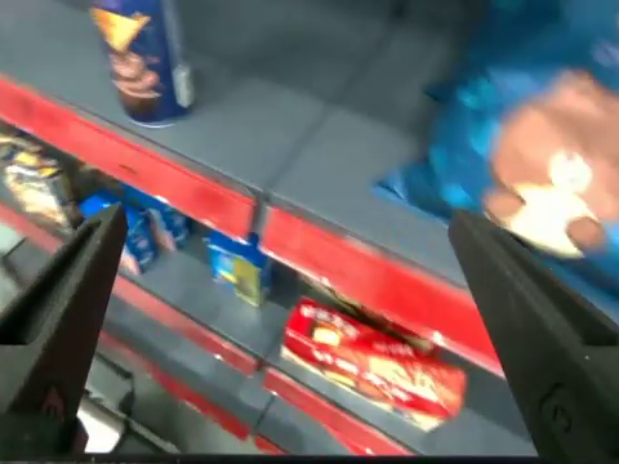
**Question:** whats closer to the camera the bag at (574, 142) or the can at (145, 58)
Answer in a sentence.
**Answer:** Comparing how far the bag at (574, 142) and the can at (145, 58) are from the camera, the nearer is the bag.

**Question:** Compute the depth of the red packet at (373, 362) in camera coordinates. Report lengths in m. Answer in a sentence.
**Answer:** From the lens, the red packet at (373, 362) is about 0.556 m away.

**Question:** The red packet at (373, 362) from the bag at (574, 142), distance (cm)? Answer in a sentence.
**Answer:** A string stretched from the red packet at (373, 362) to the bag at (574, 142) would measure 39.7 cm.

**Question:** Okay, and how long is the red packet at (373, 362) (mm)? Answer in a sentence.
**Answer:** At full length, the red packet at (373, 362) measures close to 241 mm.

